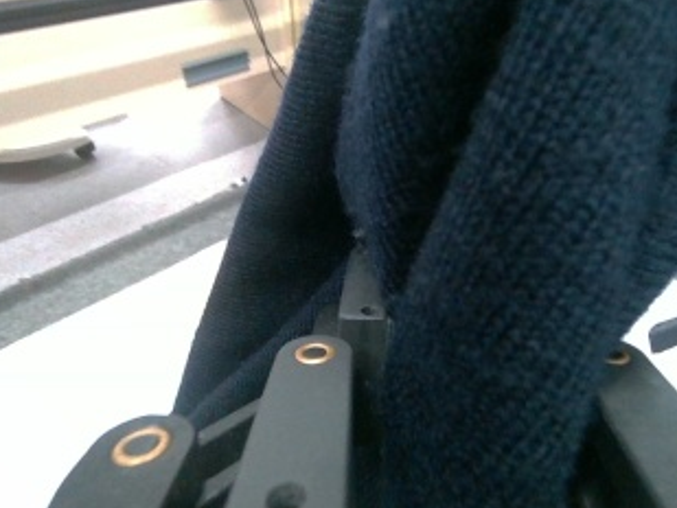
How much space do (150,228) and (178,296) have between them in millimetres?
1100

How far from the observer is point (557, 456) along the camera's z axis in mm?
59

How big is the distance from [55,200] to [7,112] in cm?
45.5

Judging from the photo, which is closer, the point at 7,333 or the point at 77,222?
the point at 7,333

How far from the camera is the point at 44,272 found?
140.0 cm

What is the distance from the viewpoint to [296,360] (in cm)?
7.4

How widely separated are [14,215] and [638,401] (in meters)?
1.834

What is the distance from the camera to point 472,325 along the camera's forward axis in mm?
59

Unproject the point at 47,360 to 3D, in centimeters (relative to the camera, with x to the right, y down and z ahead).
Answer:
(-26.6, 9.8, 46.4)

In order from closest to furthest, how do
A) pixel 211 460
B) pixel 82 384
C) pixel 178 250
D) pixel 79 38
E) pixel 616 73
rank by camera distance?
pixel 616 73 < pixel 211 460 < pixel 82 384 < pixel 79 38 < pixel 178 250

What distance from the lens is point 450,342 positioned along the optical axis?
0.201 ft

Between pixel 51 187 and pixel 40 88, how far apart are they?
0.530m

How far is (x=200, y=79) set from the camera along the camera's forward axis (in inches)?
57.65

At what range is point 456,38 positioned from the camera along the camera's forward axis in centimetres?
6.0

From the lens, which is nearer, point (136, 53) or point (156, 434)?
point (156, 434)

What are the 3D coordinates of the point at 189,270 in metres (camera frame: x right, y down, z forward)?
(-0.162, 0.018, 0.543)

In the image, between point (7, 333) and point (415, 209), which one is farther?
point (7, 333)

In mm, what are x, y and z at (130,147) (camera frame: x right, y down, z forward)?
(-767, -396, 1846)

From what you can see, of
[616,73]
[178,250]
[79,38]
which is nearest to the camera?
[616,73]

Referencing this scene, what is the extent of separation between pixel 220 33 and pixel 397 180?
1.532 meters

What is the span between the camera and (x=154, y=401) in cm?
40.6

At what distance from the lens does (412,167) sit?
0.227 feet

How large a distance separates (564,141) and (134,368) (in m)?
0.444
